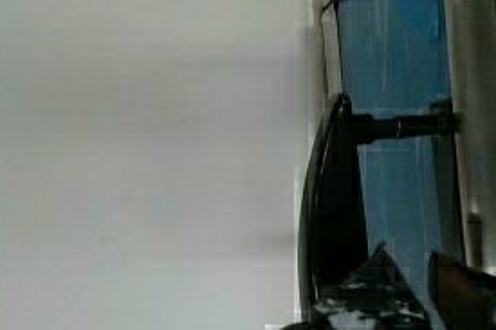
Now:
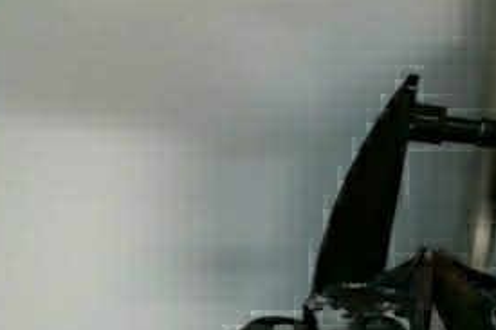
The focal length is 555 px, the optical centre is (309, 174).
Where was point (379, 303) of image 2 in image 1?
on the gripper
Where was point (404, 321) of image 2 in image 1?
on the gripper
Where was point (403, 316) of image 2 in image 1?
on the gripper
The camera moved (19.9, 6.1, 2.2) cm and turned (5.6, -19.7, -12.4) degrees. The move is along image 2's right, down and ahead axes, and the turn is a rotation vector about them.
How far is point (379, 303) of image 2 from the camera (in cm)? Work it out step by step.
In image 1: it moves with the camera, so can't triangulate
Estimated depth ≈ 12.5 cm
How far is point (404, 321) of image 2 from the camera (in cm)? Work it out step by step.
In image 1: it moves with the camera, so can't triangulate
Estimated depth ≈ 11.4 cm
